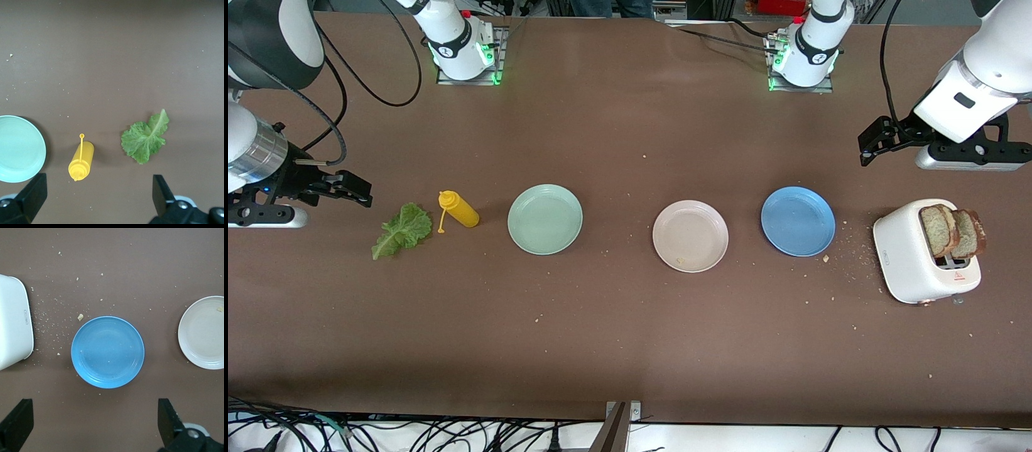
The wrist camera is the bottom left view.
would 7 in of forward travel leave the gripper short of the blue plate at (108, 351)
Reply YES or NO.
YES.
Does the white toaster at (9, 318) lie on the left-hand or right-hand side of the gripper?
left
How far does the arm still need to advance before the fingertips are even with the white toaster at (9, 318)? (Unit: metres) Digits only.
0.306
